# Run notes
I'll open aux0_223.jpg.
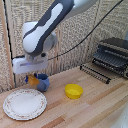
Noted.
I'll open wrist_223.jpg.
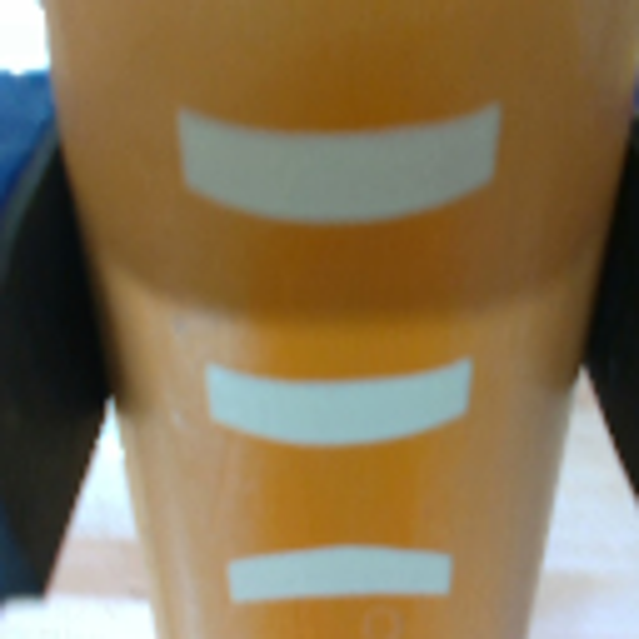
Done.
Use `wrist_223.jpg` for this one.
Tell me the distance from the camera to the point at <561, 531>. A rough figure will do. 274 mm
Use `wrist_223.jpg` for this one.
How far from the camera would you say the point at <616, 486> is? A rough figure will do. 260 mm
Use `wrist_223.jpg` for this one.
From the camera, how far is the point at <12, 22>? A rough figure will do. 309 mm
